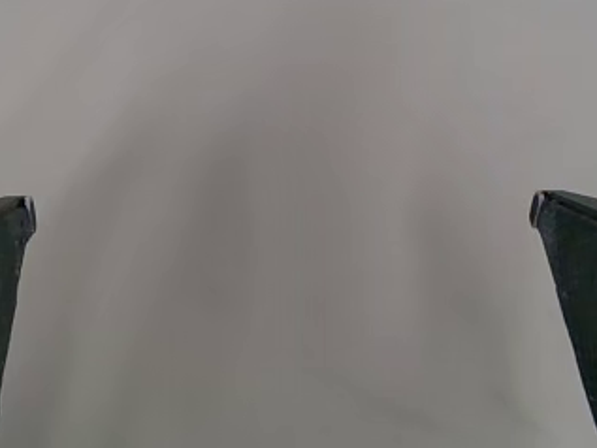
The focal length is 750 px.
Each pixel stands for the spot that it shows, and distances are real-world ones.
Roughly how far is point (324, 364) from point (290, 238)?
0.031 m

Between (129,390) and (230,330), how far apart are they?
2.3 centimetres

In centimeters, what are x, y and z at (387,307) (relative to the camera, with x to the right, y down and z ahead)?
(1.8, 1.7, 15.4)

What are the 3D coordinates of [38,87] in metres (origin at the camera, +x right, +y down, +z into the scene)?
(-0.064, -0.034, 0.178)

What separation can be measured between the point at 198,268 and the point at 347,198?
40 millimetres

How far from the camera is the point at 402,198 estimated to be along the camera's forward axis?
174 mm

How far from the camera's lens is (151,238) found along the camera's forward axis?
0.155 m

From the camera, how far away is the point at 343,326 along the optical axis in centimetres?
14.9

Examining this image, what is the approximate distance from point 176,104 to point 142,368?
0.074 m

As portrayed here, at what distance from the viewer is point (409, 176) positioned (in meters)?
0.180

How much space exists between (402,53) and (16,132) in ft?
0.355

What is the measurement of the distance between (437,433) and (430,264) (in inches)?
1.54

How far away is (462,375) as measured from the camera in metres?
0.144

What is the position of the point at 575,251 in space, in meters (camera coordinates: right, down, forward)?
(0.035, 0.003, 0.096)

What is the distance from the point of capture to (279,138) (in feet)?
0.596

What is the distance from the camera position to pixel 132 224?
0.156m

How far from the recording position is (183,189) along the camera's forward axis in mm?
166

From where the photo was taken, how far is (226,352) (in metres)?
0.142
